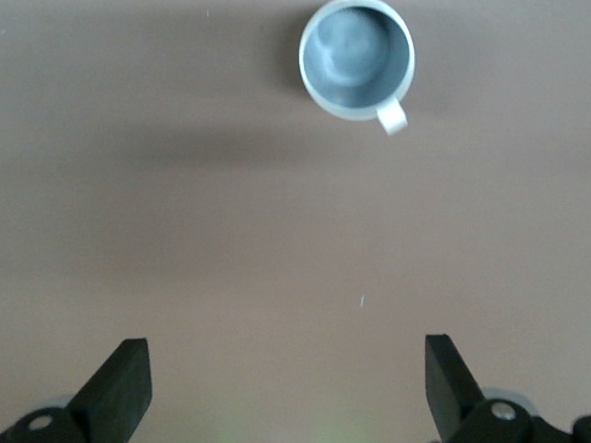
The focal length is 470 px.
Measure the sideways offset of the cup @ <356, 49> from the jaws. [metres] Close to 0.045 m to the right.
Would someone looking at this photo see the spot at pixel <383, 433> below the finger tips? Yes.
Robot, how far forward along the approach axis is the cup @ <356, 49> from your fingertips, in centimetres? About 26.3 cm along the axis.
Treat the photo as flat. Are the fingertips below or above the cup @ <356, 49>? In the photo, the fingertips are below the cup @ <356, 49>.
